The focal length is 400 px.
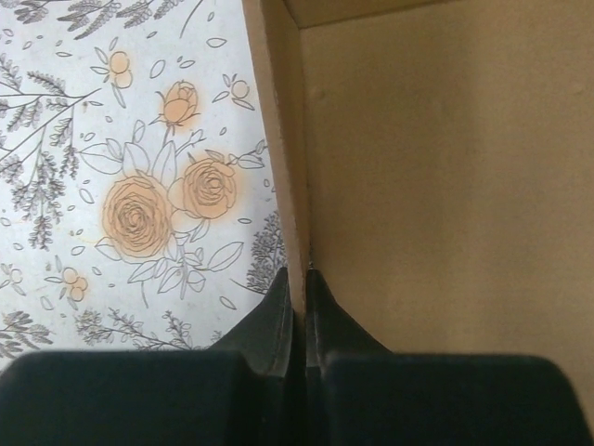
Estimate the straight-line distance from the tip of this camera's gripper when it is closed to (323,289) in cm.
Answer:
3.0

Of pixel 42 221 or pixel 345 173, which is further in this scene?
pixel 42 221

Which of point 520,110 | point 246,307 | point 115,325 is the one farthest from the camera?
point 115,325

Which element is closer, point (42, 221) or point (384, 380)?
point (384, 380)

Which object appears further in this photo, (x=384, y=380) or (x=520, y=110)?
(x=520, y=110)

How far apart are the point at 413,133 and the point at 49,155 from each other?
0.581ft

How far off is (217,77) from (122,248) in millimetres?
91

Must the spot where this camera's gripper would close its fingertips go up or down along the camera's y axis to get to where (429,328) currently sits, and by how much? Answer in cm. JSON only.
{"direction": "down", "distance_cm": 1.9}

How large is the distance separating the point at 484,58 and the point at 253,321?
113mm

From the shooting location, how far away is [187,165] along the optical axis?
0.18 meters

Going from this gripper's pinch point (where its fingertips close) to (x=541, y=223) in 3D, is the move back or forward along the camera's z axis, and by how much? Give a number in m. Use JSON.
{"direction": "back", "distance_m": 0.018}

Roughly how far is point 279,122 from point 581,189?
0.331 ft

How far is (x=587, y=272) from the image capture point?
5.03 inches

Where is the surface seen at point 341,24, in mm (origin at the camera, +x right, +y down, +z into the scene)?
(16, -72, 145)

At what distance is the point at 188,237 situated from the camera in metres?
0.18

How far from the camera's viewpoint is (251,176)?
0.17m

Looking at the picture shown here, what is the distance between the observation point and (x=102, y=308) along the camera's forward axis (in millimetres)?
199

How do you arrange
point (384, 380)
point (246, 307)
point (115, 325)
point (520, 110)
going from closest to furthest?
1. point (384, 380)
2. point (520, 110)
3. point (246, 307)
4. point (115, 325)

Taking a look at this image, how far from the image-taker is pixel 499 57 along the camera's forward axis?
0.13 meters

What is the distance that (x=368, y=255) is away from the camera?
0.488 ft

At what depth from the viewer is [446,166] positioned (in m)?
0.14

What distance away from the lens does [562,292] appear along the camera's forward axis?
0.13 meters

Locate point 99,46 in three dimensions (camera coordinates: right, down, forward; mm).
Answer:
(-93, -83, 190)

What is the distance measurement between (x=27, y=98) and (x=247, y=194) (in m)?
0.13

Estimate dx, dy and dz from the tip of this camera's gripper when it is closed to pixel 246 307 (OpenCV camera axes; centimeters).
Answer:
(-2.4, 1.6, 2.5)

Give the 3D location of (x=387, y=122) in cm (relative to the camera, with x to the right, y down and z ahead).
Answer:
(3.3, -3.6, 14.2)
